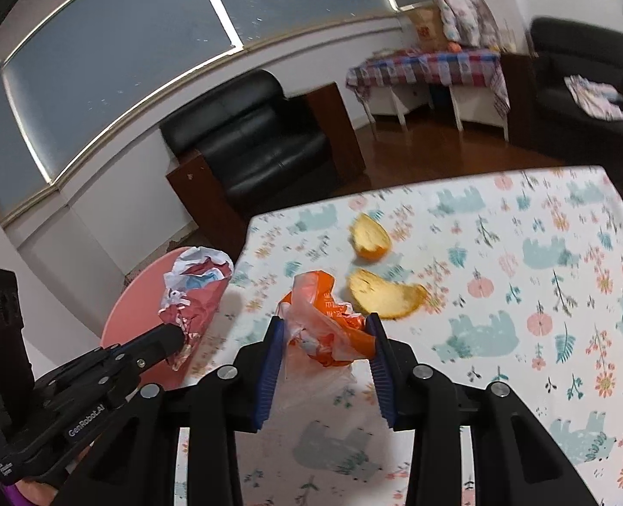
- What is the distance between the camera and the orange plastic bag at pixel (327,315)?
- 0.113 m
- Tell me how far into the scene point (257,469) sits, measured from the camera.
- 0.149 m
- Need the closer of point (297,185) and point (358,49) to the camera.
- point (297,185)
